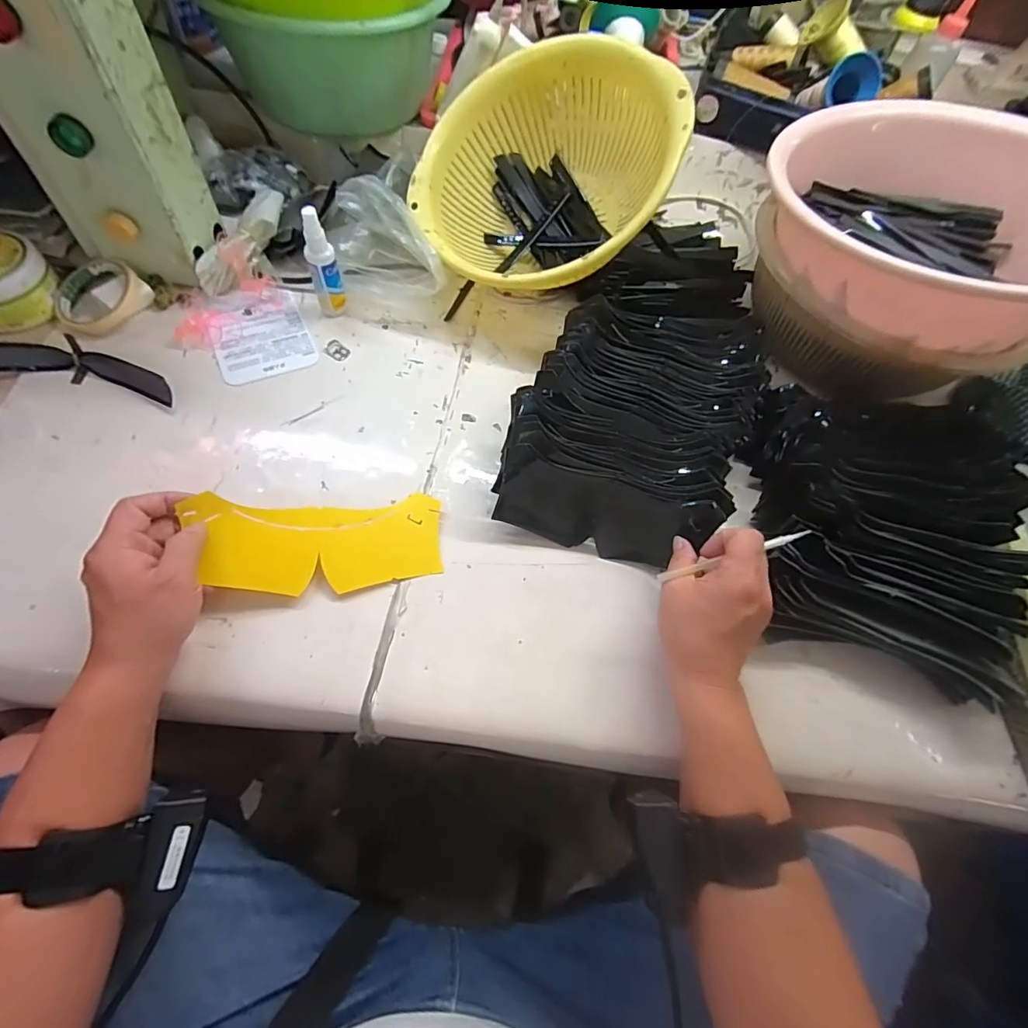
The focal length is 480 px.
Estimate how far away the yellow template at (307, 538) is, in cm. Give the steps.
Edges: (181, 527), (439, 529)
Physical size ≈ 22.5 cm
Size in the image = √((439 − 181)² + (529 − 527)²) = 258 px
Depth = focal length × physical size / size in the image = 480 × 22.5 / 258 = 41.9 cm
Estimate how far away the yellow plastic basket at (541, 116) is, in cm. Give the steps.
Edges: (417, 161), (681, 161)
Physical size ≈ 30.3 cm
Size in the image = 681 − 417 = 264 px
Depth = focal length × physical size / size in the image = 480 × 30.3 / 264 = 55.1 cm
